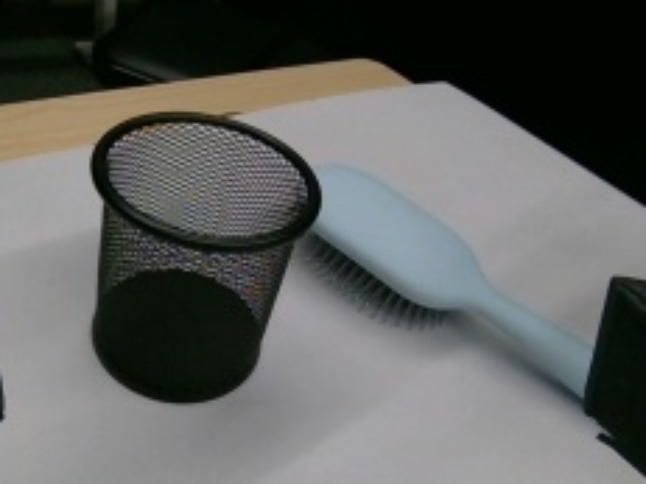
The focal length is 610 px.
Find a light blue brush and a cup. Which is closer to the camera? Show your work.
Light blue brush: pixel (401, 261), depth ≈ 32.2 cm
Cup: pixel (208, 188), depth ≈ 28.8 cm
Comparison: 28.8 < 32.2
Closer to the camera: cup
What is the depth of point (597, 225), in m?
0.477
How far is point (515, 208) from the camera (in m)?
0.469
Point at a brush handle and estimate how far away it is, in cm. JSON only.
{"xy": [557, 351], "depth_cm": 31.5}
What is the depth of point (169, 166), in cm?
27.4
